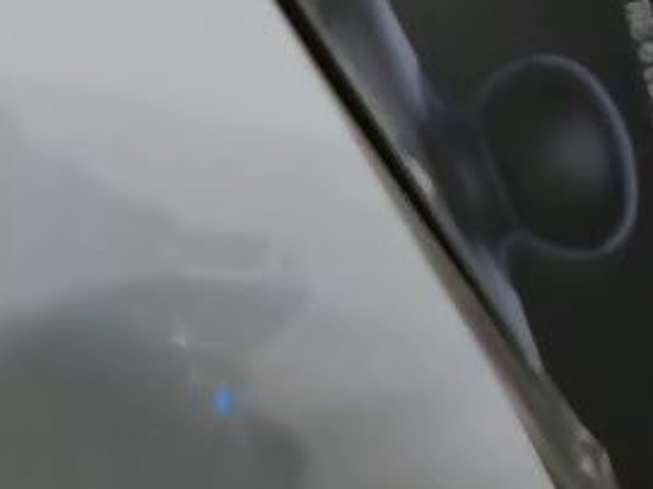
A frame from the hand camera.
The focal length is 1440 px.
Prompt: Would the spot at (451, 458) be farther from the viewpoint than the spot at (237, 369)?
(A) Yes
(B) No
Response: A

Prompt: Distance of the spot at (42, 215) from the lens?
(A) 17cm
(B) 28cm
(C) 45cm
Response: B

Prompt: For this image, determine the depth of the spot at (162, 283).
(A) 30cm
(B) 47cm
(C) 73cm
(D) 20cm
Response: A

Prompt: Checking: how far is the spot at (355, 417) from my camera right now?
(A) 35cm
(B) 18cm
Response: A

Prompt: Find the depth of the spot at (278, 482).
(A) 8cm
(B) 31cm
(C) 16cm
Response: B

